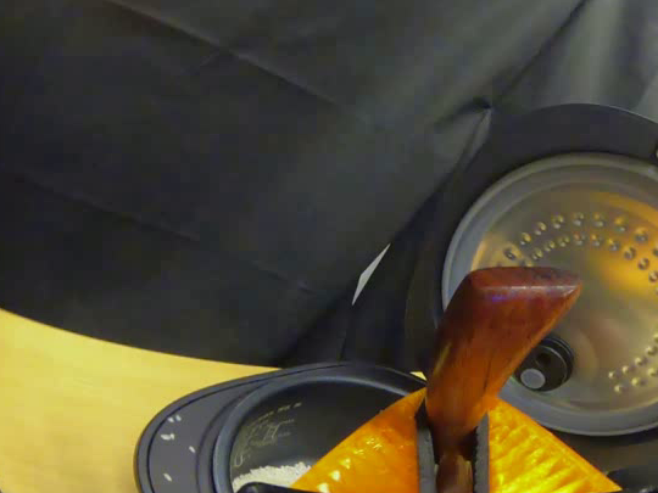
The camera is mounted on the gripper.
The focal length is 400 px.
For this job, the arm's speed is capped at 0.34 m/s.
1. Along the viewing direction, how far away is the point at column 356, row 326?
97.4 cm.
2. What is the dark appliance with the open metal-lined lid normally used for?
cooking rice
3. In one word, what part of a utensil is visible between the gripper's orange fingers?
handle
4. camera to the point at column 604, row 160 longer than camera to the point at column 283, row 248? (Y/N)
N.
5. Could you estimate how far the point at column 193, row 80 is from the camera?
63.2 cm.
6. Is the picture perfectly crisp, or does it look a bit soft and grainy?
a bit soft and grainy
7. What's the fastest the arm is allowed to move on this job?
The arm may move at no more than 0.34 m/s.
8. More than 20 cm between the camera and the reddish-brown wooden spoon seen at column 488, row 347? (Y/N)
N.
